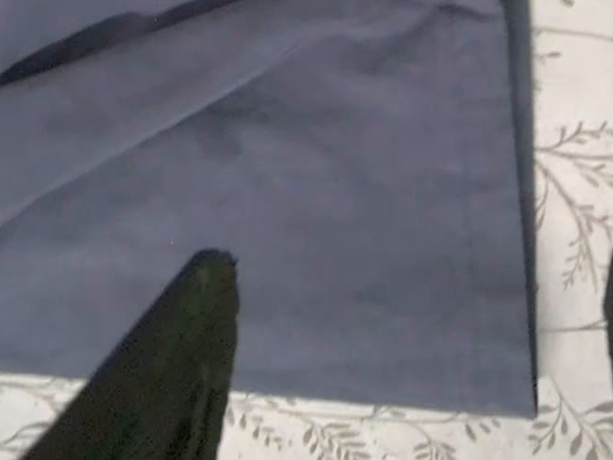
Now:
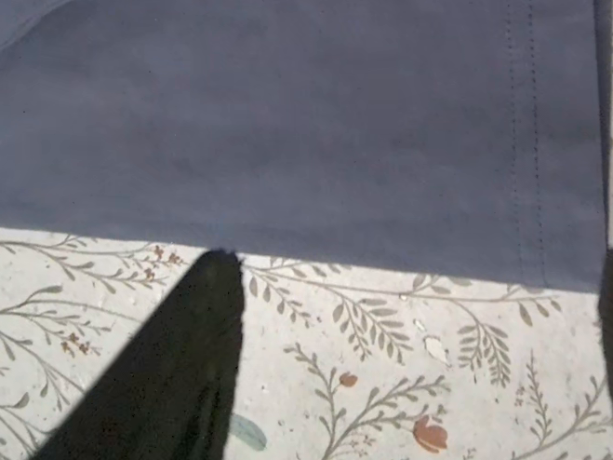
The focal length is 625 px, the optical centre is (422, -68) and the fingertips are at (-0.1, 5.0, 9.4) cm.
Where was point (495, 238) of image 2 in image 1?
[441, 376]
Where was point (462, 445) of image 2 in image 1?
out of view
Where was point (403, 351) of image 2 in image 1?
out of view
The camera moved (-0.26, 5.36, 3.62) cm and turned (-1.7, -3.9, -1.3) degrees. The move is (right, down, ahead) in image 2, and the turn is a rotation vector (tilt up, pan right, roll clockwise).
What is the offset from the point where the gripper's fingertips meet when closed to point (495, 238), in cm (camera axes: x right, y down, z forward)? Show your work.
Match in image 1: (441, 376)
Lens distortion: small, but non-square pixels can throw off triangulation
Estimated depth: about 19.6 cm
Right of the camera: about 2.3 cm
Down from the camera: about 9.0 cm
From the fingertips = (right, down, depth) - fingertips = (2.3, 9.0, 19.6) - (-0.1, 5.0, 9.4) = (2.4, 4.0, 10.2) cm
Between the fingers? no
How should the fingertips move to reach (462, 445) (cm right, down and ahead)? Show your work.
Match in image 1: out of view, so can't triangulate
Estimated depth: about 21.2 cm
Right of the camera: about 1.4 cm
Down from the camera: about 16.3 cm
From the fingertips = (right, down, depth) - fingertips = (1.4, 16.3, 21.2) - (-0.1, 5.0, 9.4) = (1.5, 11.3, 11.8) cm
Between the fingers? no
